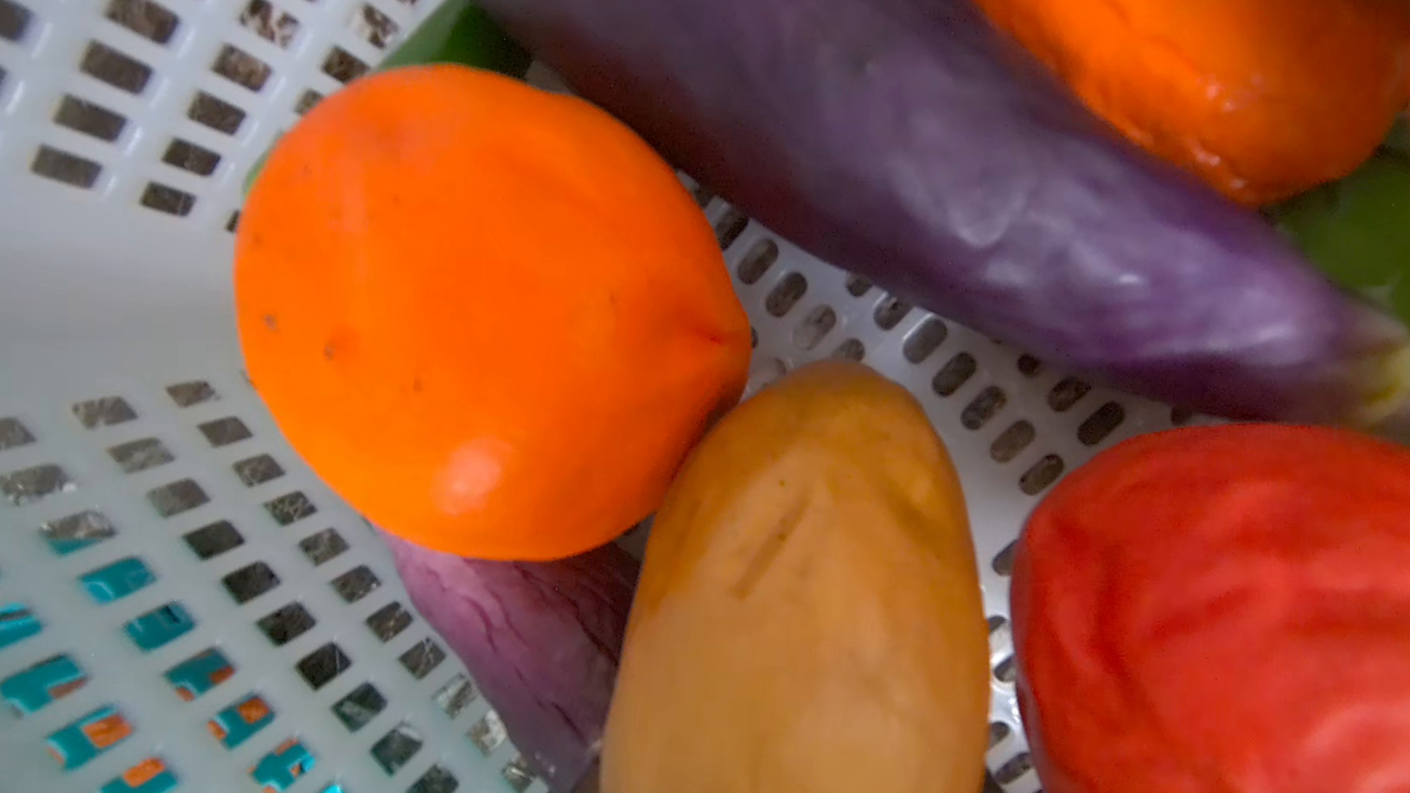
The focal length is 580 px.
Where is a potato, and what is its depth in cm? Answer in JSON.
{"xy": [749, 642], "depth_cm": 6.8}
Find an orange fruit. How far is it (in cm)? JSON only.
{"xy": [495, 335], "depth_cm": 7.4}
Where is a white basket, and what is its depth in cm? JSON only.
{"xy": [143, 43], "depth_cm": 11.2}
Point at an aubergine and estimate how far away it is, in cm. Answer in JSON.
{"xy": [789, 54], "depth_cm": 7.8}
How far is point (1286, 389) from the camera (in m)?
0.08
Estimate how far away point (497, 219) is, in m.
0.07
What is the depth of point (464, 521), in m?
0.08
